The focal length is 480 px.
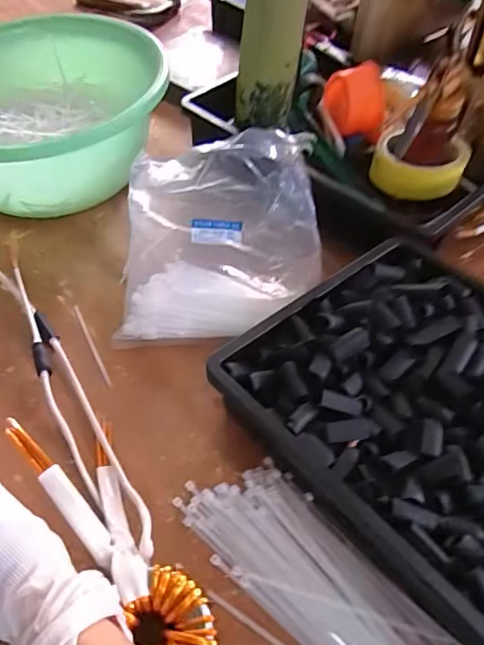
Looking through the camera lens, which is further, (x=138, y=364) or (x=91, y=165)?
(x=91, y=165)

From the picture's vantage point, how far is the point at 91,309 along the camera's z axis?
50.5 cm

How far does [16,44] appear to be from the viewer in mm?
669

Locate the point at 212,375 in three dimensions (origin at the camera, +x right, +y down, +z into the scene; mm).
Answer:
(-28, 47, 385)

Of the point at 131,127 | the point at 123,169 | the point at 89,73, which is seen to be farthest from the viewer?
the point at 89,73

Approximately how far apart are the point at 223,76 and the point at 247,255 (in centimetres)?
32.8

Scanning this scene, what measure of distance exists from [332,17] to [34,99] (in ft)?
1.458

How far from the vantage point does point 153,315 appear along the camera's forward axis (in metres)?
0.479

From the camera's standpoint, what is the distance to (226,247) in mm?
522

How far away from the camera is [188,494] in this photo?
0.373m

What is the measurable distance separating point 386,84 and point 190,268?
38.6 cm

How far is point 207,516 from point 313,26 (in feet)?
2.348

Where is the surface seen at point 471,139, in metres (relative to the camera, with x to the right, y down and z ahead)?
(0.246, -0.191, 0.631)

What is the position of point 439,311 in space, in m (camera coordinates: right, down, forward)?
(0.161, -0.002, 0.450)

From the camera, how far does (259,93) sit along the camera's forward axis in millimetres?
611

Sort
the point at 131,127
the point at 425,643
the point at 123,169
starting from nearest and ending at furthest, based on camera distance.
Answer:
1. the point at 425,643
2. the point at 131,127
3. the point at 123,169

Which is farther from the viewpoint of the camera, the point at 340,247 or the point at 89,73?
the point at 89,73

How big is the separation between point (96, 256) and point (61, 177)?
9.9 cm

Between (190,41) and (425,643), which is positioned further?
(190,41)

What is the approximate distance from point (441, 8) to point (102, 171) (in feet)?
2.089

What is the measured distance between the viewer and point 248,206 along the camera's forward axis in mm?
530

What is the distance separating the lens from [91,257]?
0.557 meters

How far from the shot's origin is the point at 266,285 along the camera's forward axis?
494 millimetres
